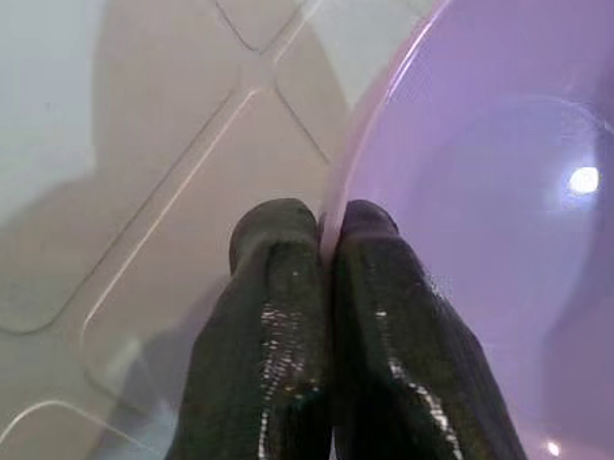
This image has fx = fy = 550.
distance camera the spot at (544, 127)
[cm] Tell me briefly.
About 13.1 cm from the camera.
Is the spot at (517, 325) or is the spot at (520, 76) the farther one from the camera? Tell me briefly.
The spot at (517, 325), by depth.
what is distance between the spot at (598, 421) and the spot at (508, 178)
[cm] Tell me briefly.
Around 6.8 cm.
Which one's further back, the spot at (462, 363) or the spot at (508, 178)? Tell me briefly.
the spot at (508, 178)
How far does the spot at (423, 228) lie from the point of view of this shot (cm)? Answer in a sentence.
The spot at (423, 228) sits about 12.4 cm away.
